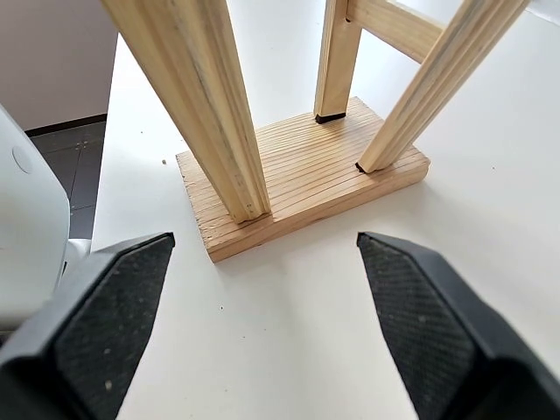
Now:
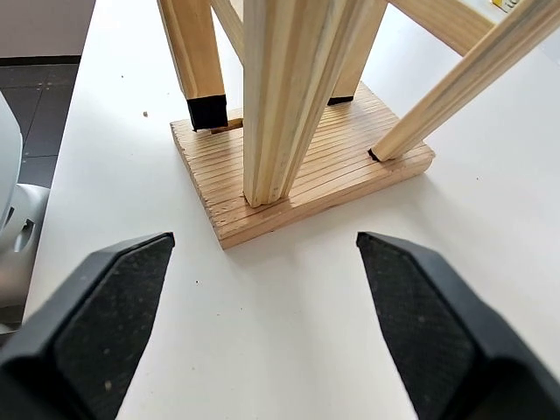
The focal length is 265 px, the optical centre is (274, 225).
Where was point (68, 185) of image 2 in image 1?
[108, 236]
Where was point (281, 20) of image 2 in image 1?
moved
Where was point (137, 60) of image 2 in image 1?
[155, 120]
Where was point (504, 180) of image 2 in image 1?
[505, 175]
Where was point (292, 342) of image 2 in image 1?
[305, 354]
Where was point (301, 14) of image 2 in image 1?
moved
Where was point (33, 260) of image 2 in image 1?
hidden
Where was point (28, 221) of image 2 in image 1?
hidden
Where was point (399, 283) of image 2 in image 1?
on the gripper
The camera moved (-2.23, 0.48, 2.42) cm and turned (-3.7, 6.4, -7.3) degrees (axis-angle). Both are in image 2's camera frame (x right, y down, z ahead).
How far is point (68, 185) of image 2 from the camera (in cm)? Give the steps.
Match in image 1: (108, 236)
Lens distortion: small
With the camera's turn undone = (108, 236) rotated by (3.7, -6.4, 7.3) degrees = (64, 194)
Disparity in y = 194 − 185 = 9 px, too small to triangulate
Depth by eye ≈ 22.5 cm
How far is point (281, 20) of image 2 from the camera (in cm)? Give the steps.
Match in image 1: it moved, so can't triangulate
Depth by eye ≈ 9.0 cm
